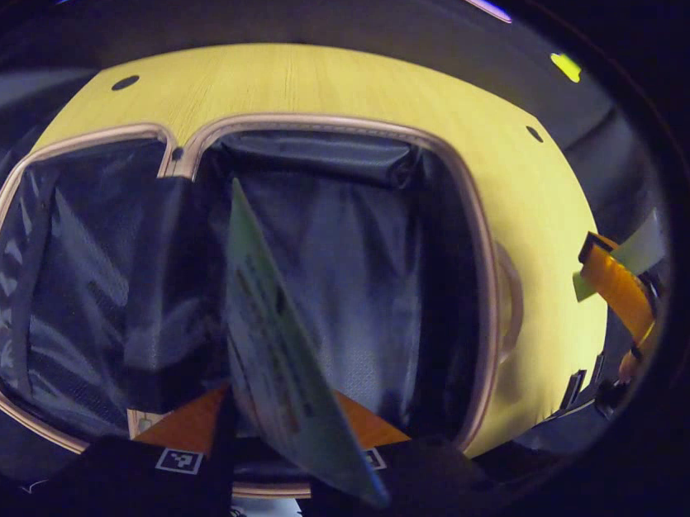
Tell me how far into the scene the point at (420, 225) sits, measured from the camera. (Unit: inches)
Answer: 9.7 inches.
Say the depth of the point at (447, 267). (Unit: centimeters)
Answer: 21.3 centimeters.
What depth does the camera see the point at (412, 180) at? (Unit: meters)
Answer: 0.243 meters.
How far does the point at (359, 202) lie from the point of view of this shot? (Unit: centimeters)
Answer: 24.2 centimeters.
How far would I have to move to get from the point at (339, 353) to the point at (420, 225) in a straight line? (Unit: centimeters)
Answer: 15.1 centimeters.
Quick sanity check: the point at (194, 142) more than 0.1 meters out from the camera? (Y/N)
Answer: Y.
